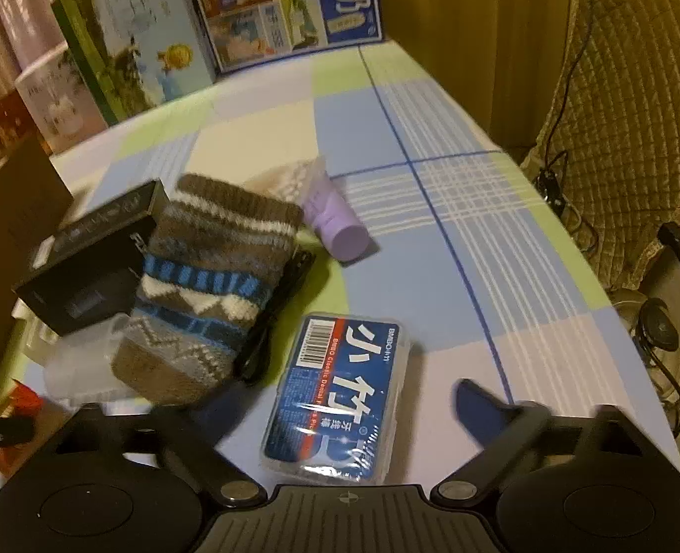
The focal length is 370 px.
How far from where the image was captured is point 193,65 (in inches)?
19.11

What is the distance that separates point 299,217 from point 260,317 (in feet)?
0.212

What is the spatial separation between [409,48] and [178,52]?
43.5 cm

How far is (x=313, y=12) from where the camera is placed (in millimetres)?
476

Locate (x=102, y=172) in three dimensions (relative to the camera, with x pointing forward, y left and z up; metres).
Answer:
(0.420, 0.324, 0.145)

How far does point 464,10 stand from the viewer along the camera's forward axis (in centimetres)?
57.1

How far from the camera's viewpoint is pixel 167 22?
416mm

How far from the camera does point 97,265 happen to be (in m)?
0.204

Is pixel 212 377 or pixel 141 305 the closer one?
pixel 212 377

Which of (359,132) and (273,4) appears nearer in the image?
(359,132)

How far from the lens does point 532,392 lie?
0.562ft

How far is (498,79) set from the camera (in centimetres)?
70.1

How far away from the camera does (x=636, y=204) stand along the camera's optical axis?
503 millimetres

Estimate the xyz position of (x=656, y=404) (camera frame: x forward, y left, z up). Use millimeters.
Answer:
(145, -181, -70)

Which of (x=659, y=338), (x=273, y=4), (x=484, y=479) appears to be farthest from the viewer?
(x=273, y=4)

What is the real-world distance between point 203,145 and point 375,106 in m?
0.202

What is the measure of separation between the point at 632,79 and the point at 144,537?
30.11 inches

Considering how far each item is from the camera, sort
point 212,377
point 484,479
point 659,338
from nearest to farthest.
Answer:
point 484,479
point 212,377
point 659,338

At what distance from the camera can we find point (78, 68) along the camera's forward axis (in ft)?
1.367

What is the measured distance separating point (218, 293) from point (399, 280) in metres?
0.111

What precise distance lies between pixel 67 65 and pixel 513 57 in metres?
0.874

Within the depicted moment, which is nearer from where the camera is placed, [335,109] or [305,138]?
[305,138]

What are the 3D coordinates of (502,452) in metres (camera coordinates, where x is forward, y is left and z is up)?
(0.066, -0.034, -0.037)
